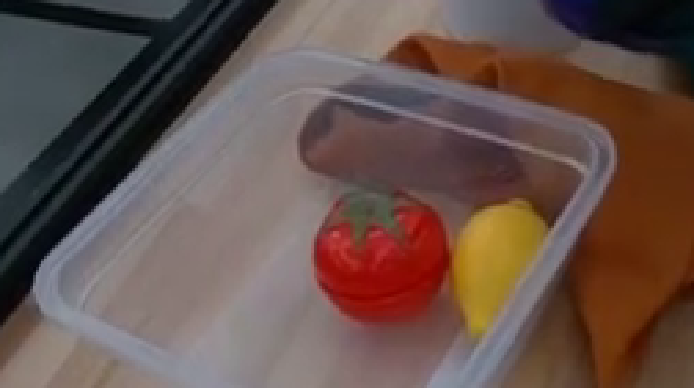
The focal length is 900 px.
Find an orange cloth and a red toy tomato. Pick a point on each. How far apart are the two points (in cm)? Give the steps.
Orange cloth: at (689, 188), depth ≈ 33.8 cm
Red toy tomato: at (381, 254), depth ≈ 33.8 cm
Offset across the image ≈ 12.0 cm
Depth offset = 33.8 - 33.8 = 0.0 cm
Distance = √(offset across the image² + depth offset²) = √(12.0² + 0.0²) = 12.0 cm
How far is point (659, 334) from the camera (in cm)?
36.0
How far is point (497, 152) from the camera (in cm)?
37.2
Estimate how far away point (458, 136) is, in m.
0.379
